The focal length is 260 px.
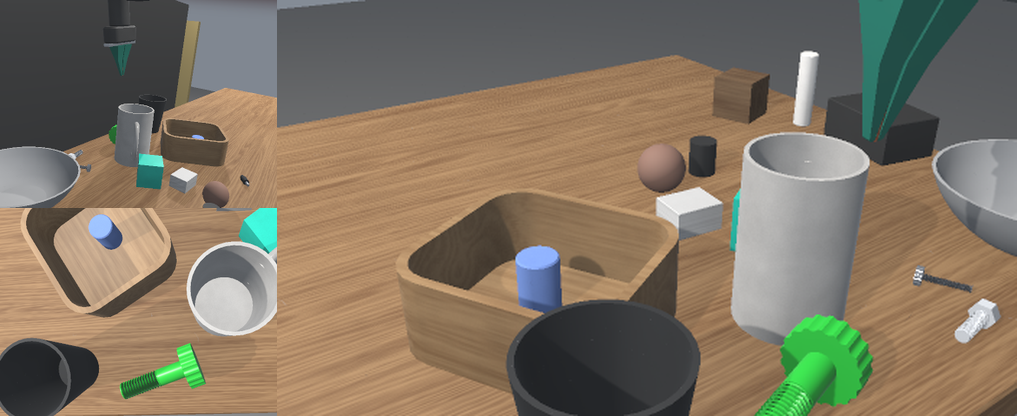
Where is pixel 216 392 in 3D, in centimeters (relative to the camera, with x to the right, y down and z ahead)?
(9.2, 9.5, 30.0)

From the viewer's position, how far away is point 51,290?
364mm

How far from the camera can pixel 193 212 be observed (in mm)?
328

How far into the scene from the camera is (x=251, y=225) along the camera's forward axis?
0.876 feet

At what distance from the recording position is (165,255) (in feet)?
0.89

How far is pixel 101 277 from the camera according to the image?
0.35 meters

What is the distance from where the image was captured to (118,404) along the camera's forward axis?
1.076ft

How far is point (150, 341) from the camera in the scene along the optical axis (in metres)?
0.33

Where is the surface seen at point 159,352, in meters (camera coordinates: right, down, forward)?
(0.026, 0.049, 0.322)

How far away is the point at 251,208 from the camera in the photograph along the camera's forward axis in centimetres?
30.6

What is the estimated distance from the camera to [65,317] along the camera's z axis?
0.36 m
